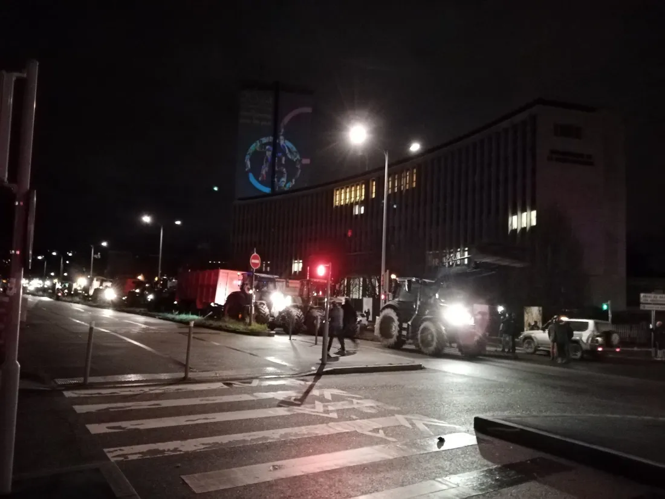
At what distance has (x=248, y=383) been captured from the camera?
1177 centimetres

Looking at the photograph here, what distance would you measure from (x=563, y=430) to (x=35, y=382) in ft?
30.2

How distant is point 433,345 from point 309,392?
8.37 metres

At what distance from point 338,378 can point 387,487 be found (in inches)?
287

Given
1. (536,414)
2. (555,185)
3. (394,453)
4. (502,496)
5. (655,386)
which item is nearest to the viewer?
(502,496)

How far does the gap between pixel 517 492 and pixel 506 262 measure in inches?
630

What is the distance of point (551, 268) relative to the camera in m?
43.5

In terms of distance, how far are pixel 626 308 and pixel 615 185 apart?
38.5ft

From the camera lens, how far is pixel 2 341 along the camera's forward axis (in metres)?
4.90

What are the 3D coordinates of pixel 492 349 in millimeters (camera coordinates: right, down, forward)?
(7124, 4444, 25812)

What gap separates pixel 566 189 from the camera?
180 ft

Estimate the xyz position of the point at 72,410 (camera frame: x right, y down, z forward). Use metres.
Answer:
(-3.96, 2.45, 8.82)

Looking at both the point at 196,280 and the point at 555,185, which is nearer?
the point at 196,280

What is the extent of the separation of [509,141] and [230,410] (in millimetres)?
55707

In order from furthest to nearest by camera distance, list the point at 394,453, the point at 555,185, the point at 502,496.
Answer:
1. the point at 555,185
2. the point at 394,453
3. the point at 502,496

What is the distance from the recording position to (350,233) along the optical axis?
1465 inches

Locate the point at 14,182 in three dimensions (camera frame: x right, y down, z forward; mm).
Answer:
(-2786, -582, 5070)

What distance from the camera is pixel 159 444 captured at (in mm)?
7062

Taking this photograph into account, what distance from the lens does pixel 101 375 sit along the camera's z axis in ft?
39.3

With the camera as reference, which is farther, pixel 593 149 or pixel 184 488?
pixel 593 149

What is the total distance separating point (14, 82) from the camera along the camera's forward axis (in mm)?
5129

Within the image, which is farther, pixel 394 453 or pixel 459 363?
pixel 459 363

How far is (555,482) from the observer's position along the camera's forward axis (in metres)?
6.00
